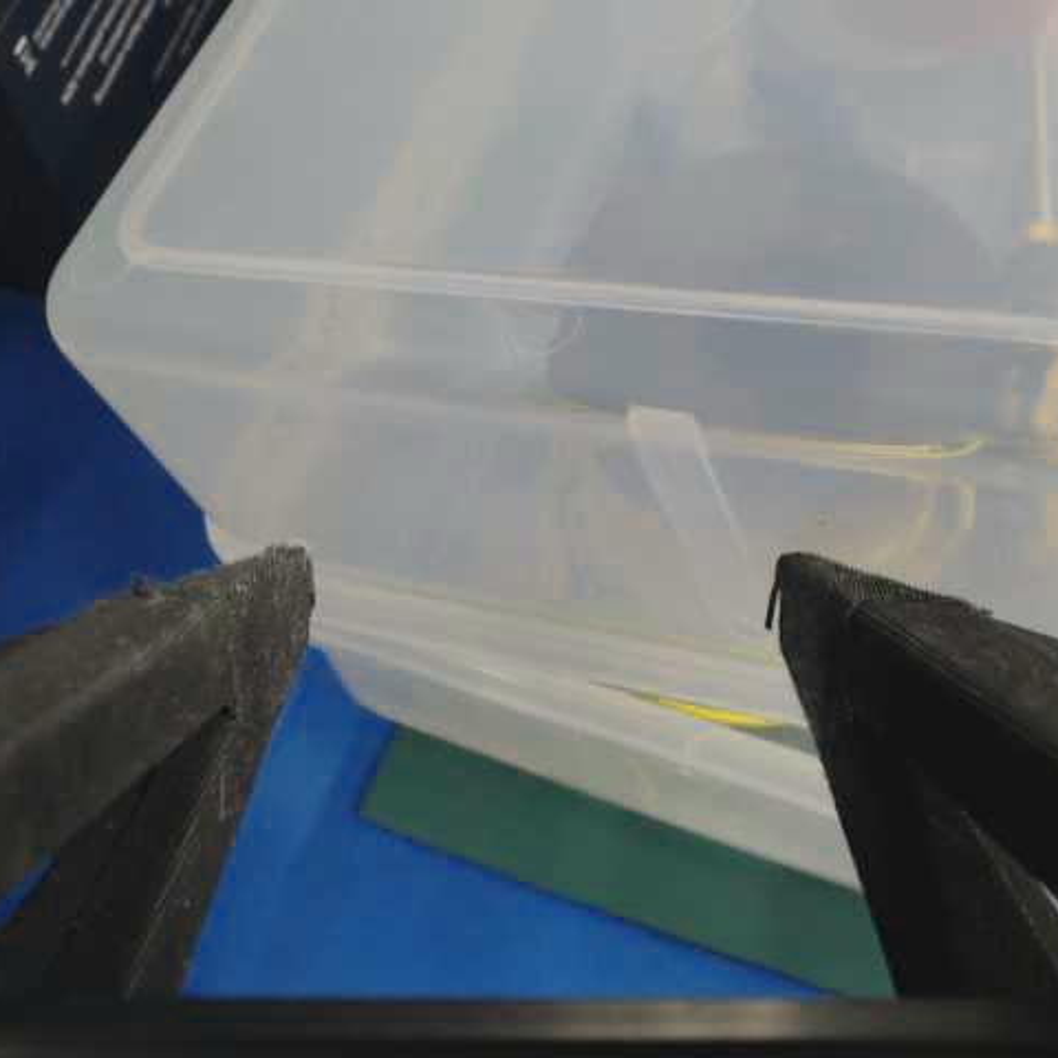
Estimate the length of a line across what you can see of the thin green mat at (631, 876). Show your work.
Real size ~ 2.2 cm
Endpoints: (618, 916), (651, 820)
Size in pixels = sqrt((651 - 618)**2 + (916 - 820)**2) = 102 px
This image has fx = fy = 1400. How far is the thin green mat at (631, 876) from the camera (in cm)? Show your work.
Depth = focal length * real size / size in pixels = 1400 * 2.2 / 102 = 30.2 cm
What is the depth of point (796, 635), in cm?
15.9
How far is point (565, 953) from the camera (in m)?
0.298
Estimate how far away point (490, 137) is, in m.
0.340
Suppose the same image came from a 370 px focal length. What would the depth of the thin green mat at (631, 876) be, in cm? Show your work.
Depth = focal length * real size / size in pixels = 370 * 2.2 / 102 = 8.0 cm
